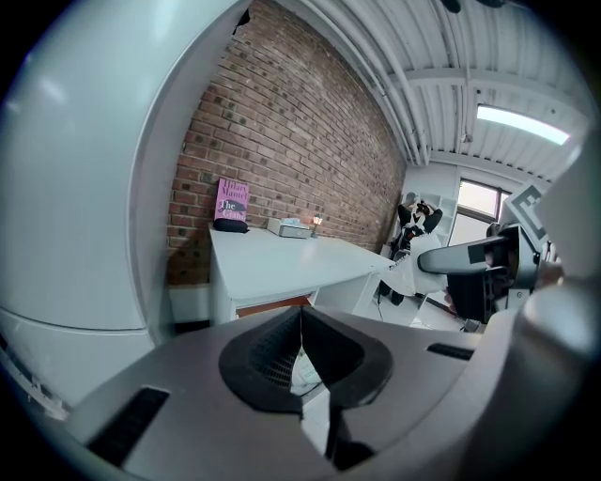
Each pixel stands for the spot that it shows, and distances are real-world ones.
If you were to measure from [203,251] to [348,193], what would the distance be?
1325 mm

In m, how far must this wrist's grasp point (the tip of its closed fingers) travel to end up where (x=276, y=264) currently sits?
0.342

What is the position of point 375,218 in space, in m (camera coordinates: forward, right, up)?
(1.951, 1.118, 0.319)

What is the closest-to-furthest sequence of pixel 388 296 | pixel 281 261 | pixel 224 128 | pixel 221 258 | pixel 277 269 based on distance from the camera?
pixel 221 258 < pixel 277 269 < pixel 281 261 < pixel 224 128 < pixel 388 296

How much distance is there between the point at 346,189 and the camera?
130.0cm

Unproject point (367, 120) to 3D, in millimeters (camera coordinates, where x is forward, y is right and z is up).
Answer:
(1192, 740, 1301)

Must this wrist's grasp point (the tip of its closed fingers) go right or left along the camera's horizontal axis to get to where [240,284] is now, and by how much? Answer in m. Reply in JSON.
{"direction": "left", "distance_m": 0.134}

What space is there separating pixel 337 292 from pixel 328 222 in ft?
2.035

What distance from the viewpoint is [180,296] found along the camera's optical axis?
64.6cm

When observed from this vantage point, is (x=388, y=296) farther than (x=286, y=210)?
Yes

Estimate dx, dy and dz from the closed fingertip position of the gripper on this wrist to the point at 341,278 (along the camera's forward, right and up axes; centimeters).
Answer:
(36.9, 13.8, -8.3)

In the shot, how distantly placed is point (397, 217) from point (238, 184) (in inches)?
118.54

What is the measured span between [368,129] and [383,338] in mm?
1883

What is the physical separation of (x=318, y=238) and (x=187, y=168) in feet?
3.138

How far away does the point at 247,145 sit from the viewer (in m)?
0.654

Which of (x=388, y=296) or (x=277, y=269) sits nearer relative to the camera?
(x=277, y=269)

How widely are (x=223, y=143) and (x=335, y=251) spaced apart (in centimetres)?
85.8

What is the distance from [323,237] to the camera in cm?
125.2

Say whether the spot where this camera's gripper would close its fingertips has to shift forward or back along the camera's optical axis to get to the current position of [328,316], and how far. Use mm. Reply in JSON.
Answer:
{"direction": "back", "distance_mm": 21}

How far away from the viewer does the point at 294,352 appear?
0.306 ft

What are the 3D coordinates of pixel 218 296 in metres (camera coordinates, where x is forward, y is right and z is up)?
(0.461, -0.298, -0.208)

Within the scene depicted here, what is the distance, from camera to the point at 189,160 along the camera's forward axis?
1.679 ft

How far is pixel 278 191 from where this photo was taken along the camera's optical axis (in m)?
0.869

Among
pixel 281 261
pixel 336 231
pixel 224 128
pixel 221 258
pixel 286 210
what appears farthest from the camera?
pixel 336 231

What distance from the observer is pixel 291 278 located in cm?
38.2

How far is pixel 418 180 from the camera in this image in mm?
2258

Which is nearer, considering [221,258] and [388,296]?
[221,258]
